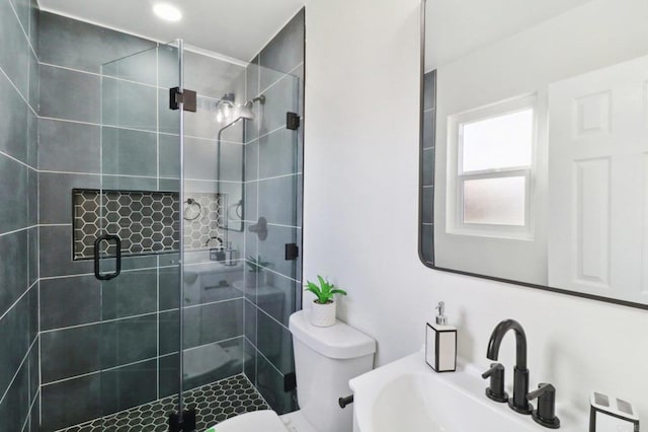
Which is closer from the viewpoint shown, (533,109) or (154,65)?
(533,109)

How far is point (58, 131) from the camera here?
5.68ft

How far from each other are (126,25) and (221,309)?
190 cm

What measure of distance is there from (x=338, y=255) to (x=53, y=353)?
1.81 metres

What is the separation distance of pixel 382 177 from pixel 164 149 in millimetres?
1217

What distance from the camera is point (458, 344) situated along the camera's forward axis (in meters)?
0.89

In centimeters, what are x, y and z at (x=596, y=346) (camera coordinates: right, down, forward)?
(57, 27, 62)

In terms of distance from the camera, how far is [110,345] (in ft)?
5.74

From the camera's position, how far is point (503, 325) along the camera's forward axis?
66 centimetres

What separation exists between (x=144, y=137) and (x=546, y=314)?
1.93 meters

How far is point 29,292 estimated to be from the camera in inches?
62.0

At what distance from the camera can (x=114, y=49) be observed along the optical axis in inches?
75.0

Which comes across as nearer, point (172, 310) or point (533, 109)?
point (533, 109)

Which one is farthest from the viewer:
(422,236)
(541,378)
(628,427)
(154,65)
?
(154,65)

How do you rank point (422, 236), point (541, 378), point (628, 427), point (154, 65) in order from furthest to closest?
point (154, 65), point (422, 236), point (541, 378), point (628, 427)

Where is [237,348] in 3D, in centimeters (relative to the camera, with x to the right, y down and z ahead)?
(-58, 89, 199)

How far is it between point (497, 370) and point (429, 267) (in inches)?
13.3

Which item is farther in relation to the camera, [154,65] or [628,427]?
[154,65]

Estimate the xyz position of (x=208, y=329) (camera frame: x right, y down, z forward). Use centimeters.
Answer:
(-71, 69, 181)

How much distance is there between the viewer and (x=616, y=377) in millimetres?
595

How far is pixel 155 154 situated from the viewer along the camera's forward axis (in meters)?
1.64

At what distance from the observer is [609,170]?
0.60 meters

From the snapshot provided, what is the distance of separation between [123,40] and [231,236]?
148 centimetres
